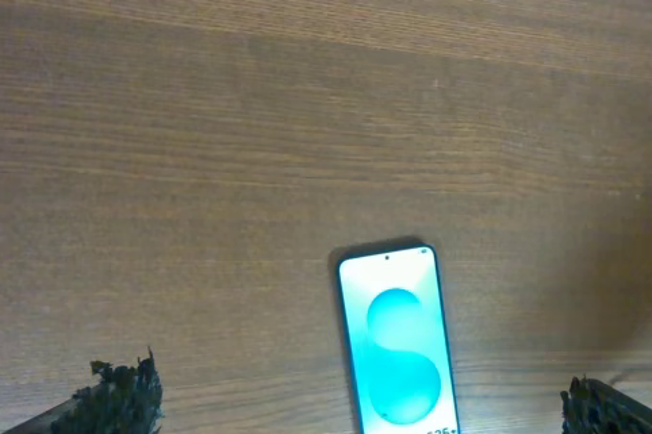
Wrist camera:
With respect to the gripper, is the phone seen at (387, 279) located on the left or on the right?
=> right
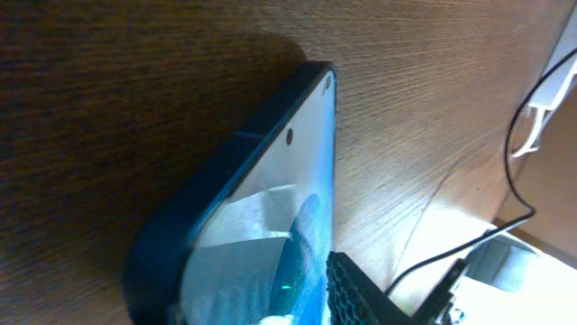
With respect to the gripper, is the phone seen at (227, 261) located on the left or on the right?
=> left
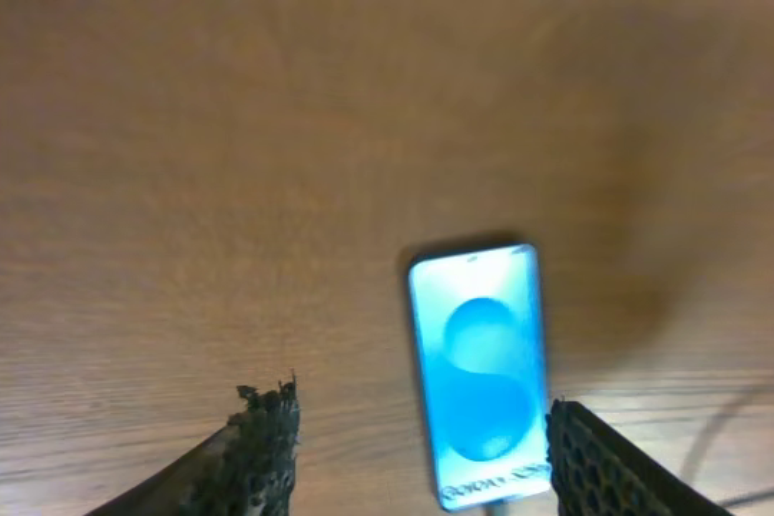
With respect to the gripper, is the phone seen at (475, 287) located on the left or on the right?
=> right
